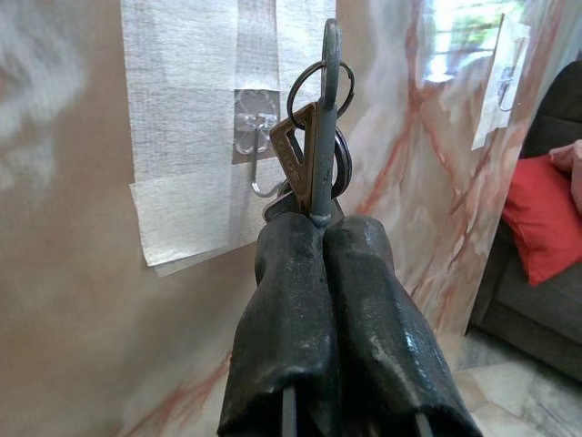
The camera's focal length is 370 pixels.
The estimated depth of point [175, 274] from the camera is 12.8 cm.
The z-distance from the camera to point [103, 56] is 9.1 cm.
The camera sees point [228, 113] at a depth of 12.2 cm.
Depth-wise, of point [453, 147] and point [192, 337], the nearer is point [192, 337].
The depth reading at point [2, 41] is 7.7 cm.
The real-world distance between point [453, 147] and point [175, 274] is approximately 24.4 cm.
